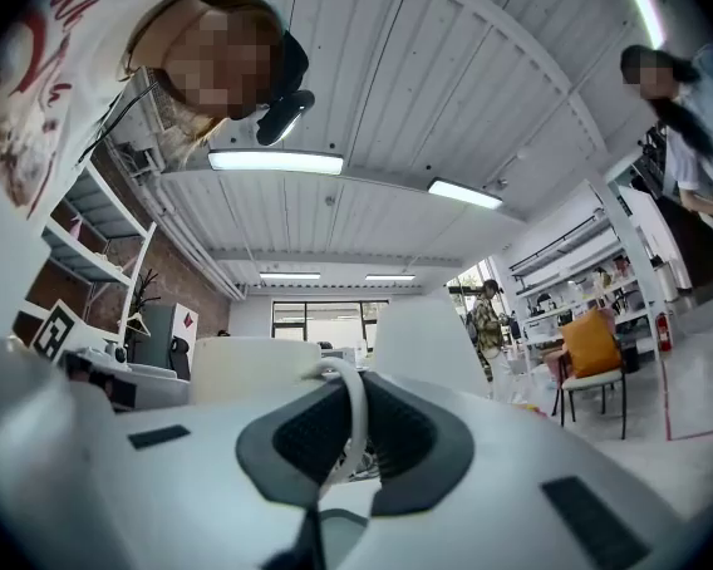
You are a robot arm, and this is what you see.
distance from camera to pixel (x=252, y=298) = 4.70 meters
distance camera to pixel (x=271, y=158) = 1.36 meters
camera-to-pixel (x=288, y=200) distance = 2.31 meters
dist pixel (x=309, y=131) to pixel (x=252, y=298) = 4.35 meters
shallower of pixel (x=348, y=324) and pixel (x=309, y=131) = pixel (x=309, y=131)
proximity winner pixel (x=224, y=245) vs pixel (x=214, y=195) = pixel (x=214, y=195)
